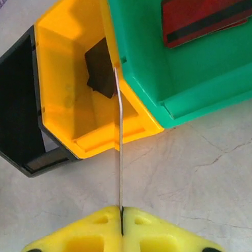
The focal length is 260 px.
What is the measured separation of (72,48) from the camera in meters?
0.356

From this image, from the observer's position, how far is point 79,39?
355mm

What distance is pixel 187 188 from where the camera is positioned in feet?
0.860

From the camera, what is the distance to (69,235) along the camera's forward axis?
7.0 centimetres

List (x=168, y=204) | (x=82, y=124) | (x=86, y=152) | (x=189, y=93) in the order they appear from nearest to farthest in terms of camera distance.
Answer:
(x=189, y=93) < (x=168, y=204) < (x=86, y=152) < (x=82, y=124)

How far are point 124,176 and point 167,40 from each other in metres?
0.163

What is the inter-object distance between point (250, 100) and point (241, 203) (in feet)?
0.296

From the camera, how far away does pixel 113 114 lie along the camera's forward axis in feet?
1.070

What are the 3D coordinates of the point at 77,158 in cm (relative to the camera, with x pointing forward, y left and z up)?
(31.9, 6.0, -4.0)

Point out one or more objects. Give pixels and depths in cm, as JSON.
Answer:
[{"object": "yellow bin", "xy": [67, 106], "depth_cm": 31.8}, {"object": "green bin", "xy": [220, 95], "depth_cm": 21.3}]

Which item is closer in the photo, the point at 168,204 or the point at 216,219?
the point at 216,219

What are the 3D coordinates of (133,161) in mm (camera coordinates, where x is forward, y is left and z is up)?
(308, -8, -41)

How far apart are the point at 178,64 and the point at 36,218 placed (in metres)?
0.327

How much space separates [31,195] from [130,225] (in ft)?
1.317

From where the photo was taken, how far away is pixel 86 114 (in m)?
0.337

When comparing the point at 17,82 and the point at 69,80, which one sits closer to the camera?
the point at 69,80

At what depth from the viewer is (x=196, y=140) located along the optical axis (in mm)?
261

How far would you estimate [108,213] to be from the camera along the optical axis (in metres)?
0.083
